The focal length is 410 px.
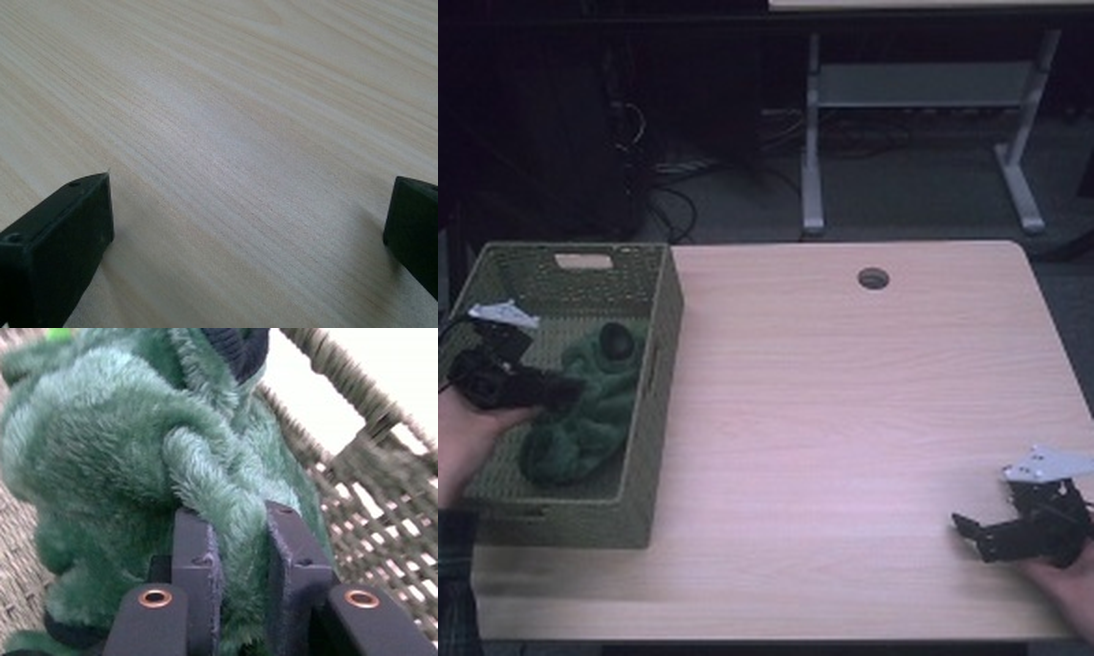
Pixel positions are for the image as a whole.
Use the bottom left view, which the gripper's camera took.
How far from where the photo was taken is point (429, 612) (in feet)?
0.610

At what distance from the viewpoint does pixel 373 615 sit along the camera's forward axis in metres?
0.068

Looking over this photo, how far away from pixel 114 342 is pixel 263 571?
0.075 metres

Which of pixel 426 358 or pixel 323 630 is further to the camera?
pixel 426 358

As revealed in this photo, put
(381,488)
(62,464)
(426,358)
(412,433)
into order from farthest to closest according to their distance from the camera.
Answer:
(426,358), (381,488), (412,433), (62,464)

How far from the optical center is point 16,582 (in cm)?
20.1

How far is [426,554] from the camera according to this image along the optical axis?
0.167 m

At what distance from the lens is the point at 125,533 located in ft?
0.383

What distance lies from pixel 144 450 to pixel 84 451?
0.051 ft

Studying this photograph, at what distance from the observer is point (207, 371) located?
4.39 inches

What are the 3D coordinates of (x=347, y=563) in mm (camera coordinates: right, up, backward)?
(68, -38, -216)

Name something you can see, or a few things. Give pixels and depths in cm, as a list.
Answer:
- basket wall (400, 500): 16.1 cm

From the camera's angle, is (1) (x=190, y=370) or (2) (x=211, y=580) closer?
(2) (x=211, y=580)

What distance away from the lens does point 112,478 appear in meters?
0.105

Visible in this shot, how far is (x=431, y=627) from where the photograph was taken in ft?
0.624

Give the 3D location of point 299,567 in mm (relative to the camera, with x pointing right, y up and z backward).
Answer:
(15, -15, -78)
